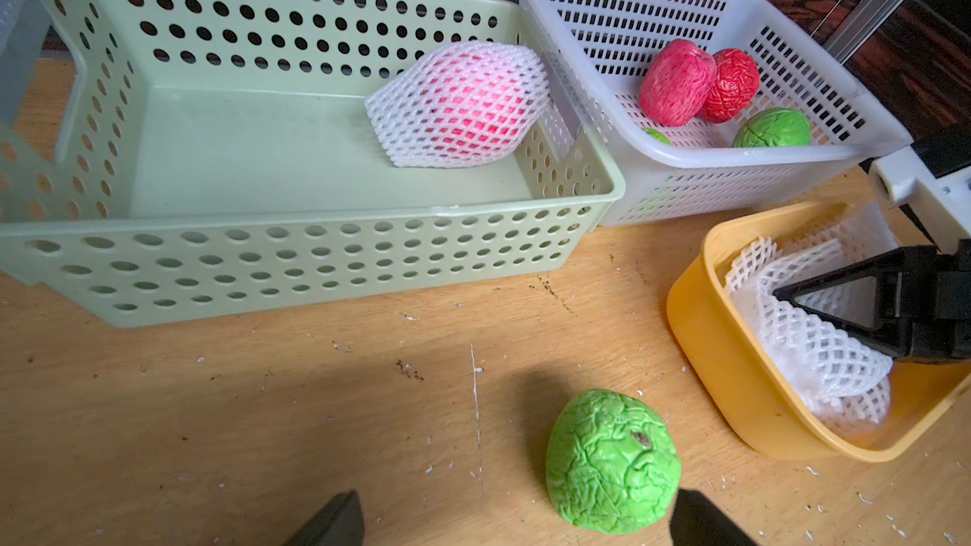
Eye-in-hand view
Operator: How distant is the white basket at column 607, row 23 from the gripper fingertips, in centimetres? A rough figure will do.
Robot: Distance is 44 cm.
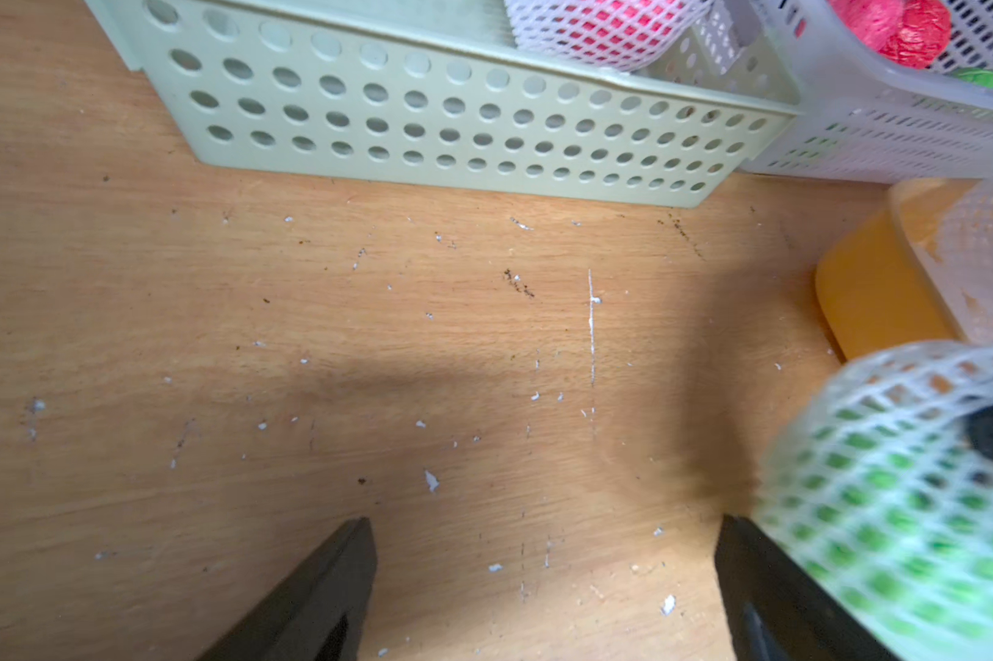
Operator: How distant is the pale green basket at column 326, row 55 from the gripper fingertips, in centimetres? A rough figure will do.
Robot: Distance is 16 cm.
